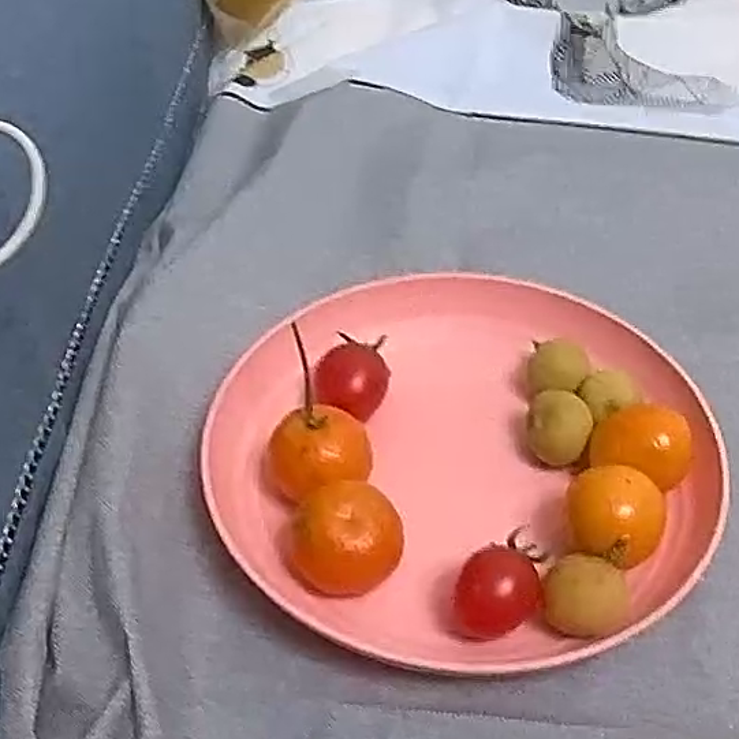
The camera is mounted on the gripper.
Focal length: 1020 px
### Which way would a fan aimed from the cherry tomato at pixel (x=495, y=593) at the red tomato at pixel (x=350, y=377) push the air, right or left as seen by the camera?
Left

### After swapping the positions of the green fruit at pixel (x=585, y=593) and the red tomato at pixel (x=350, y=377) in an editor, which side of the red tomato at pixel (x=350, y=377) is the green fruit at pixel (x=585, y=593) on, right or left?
Left

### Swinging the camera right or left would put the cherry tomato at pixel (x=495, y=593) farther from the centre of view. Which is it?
Left

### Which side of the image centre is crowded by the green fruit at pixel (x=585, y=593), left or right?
Right

